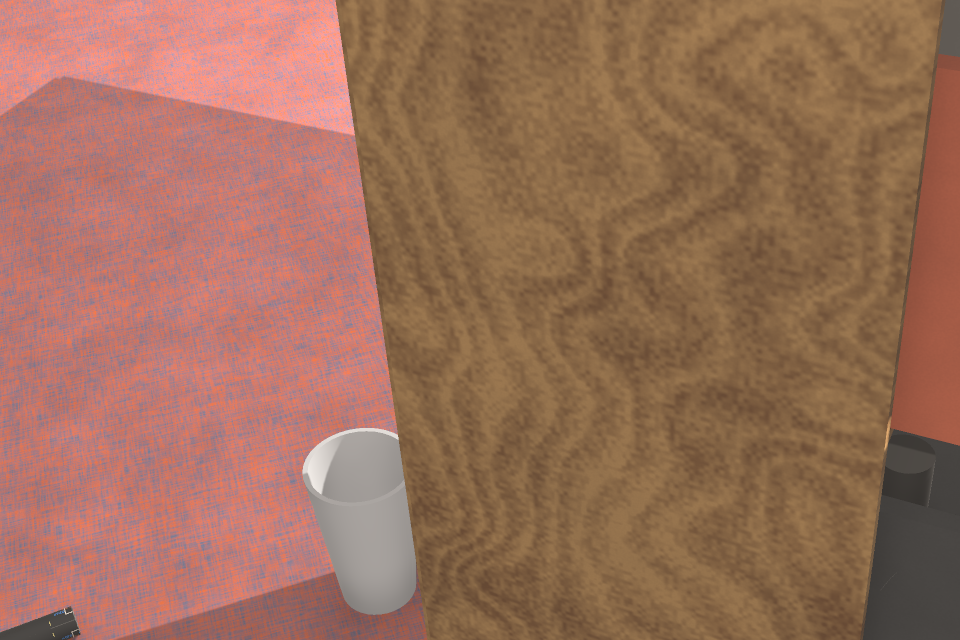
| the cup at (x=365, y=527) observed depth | 828 millimeters |
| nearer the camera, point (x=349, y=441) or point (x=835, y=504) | point (x=835, y=504) |
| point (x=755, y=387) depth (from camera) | 482 millimeters |
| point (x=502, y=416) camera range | 548 millimeters |
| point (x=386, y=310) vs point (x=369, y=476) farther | point (x=369, y=476) |
